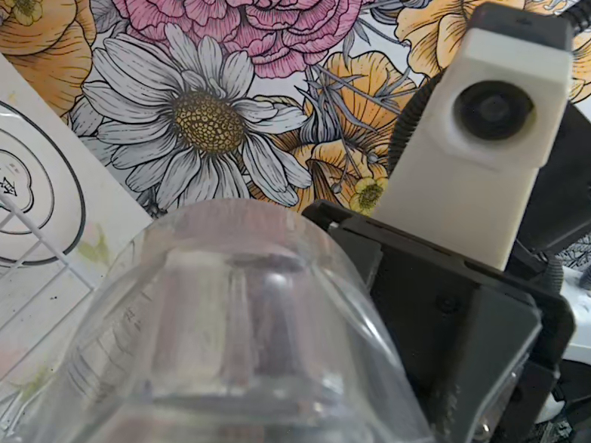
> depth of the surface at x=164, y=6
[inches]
24.6
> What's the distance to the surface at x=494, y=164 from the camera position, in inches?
6.5
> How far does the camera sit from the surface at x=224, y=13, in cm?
62.9
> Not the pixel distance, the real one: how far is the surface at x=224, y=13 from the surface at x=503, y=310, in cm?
55.6
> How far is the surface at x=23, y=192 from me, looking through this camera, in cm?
45.8
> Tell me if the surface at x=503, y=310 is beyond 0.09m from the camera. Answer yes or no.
yes
